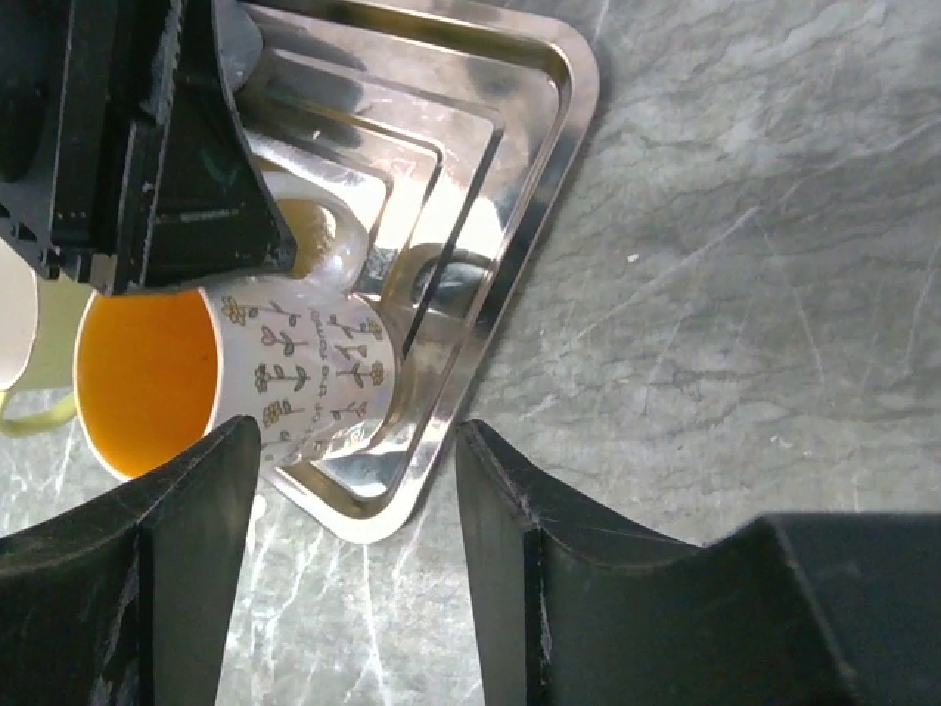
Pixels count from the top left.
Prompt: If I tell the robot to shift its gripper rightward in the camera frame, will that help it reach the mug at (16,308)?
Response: no

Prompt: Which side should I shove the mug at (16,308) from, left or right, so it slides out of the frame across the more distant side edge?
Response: left

